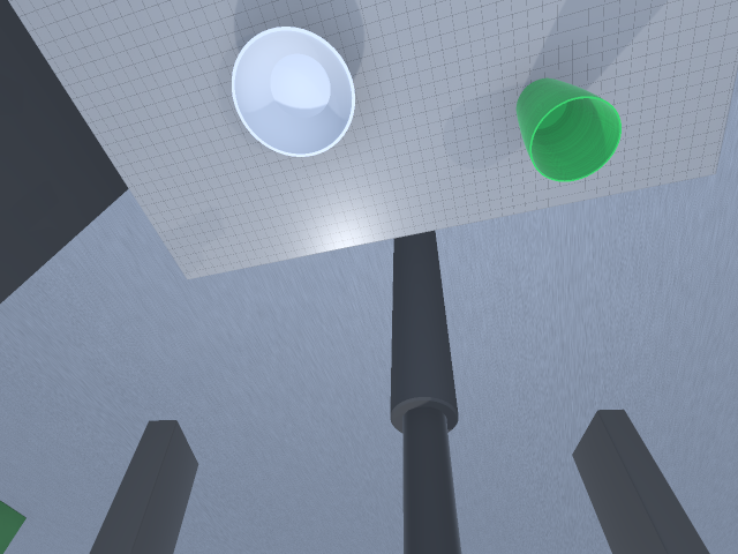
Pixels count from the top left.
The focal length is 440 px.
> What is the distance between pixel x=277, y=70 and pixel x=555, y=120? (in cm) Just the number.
23
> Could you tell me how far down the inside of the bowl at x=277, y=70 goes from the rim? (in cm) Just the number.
3
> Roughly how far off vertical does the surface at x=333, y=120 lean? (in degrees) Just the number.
37
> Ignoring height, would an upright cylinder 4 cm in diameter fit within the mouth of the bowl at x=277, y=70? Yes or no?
Yes.
